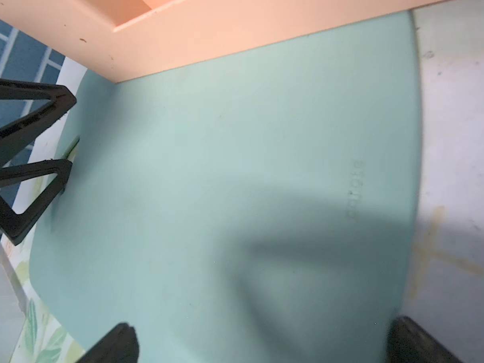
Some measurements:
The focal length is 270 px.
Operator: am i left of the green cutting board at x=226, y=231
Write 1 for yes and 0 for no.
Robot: 0
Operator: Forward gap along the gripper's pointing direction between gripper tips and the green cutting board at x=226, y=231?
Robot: 4.6 cm
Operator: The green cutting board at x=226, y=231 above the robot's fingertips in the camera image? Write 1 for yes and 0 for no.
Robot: 1
